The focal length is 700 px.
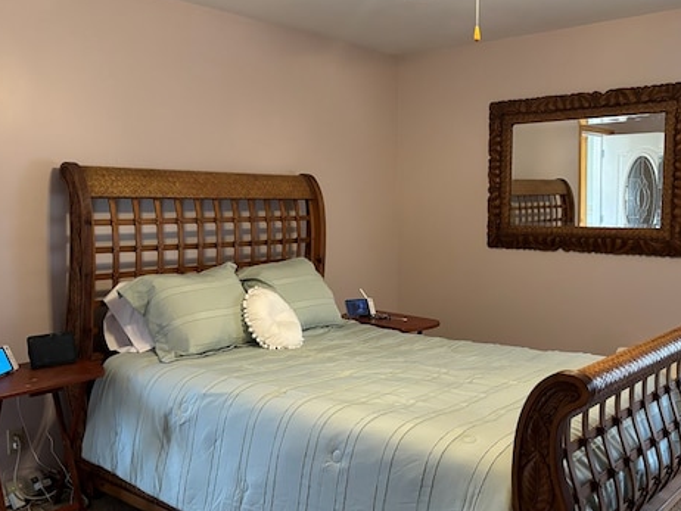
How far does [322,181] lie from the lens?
4450mm

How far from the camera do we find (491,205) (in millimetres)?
4581

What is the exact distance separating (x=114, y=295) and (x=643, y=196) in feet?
9.46

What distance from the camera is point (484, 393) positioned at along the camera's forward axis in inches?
94.9

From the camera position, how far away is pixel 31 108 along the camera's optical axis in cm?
303

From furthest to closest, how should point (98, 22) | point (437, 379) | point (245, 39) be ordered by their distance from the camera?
point (245, 39) → point (98, 22) → point (437, 379)

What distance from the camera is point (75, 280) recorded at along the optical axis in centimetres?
303

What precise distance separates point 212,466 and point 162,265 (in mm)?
1286

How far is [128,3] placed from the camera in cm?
334

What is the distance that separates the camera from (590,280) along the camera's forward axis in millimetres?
4207

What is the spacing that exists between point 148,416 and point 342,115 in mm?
2549

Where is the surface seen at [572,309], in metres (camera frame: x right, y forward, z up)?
(1.39, 4.28, -0.33)

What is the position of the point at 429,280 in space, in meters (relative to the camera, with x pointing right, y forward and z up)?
(0.62, 4.91, -0.17)

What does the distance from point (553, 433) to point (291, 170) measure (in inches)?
111

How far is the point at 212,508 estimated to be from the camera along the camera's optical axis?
2.38 meters

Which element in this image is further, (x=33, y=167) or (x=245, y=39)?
(x=245, y=39)

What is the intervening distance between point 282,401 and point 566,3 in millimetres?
2632

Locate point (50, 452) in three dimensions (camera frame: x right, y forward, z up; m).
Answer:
(-1.33, 3.17, -0.91)

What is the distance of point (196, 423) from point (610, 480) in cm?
136

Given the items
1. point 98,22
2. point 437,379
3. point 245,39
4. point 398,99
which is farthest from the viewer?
point 398,99

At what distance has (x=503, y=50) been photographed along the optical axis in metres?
4.47

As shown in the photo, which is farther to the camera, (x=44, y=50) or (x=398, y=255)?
(x=398, y=255)

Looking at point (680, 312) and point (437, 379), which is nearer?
point (437, 379)
